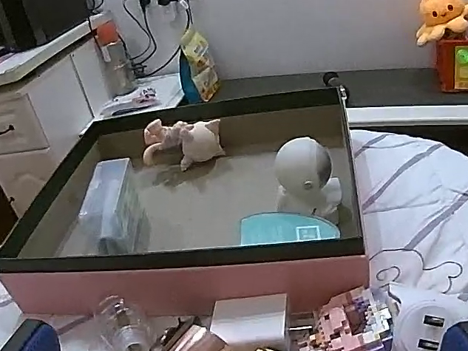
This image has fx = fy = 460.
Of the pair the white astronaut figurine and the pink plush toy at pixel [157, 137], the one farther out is the pink plush toy.
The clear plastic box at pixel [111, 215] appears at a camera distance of 33.8cm.
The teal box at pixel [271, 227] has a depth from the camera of 31.5cm.
